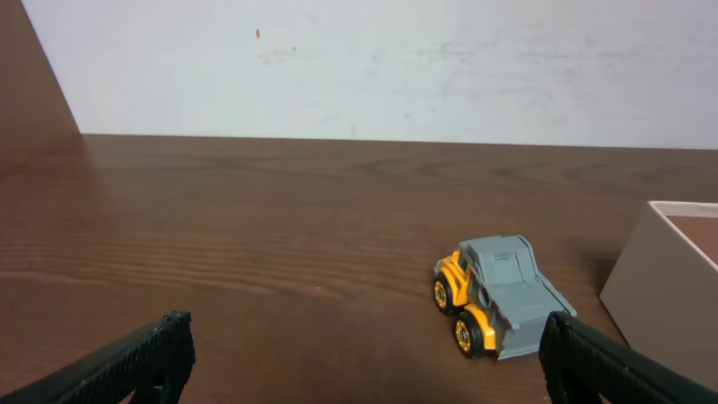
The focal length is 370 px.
Q: If the gripper moves 30 centimetres in the direction it points, is it still short of the truck seen at (x=491, y=291), or not?
A: No.
Q: Looking down from my wrist, is the truck seen at (x=491, y=291) off to my left?
A: No.
